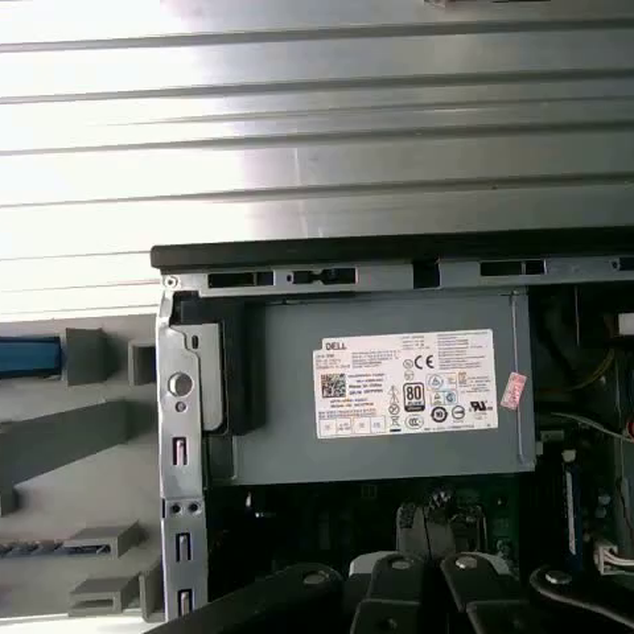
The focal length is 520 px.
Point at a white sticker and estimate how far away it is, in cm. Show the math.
Position in the image: (394, 382)
Edges: (315, 389), (495, 378)
Size in pixels = √((495 − 315)² + (389 − 378)²) = 180 px
Actual size ≈ 7.7 cm
Distance from the camera = focal length × actual size ÷ size in pixels = 520 × 7.7 ÷ 180 = 22.2 cm
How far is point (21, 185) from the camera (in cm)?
37.5
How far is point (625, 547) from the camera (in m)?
0.358
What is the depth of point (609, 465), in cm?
36.5
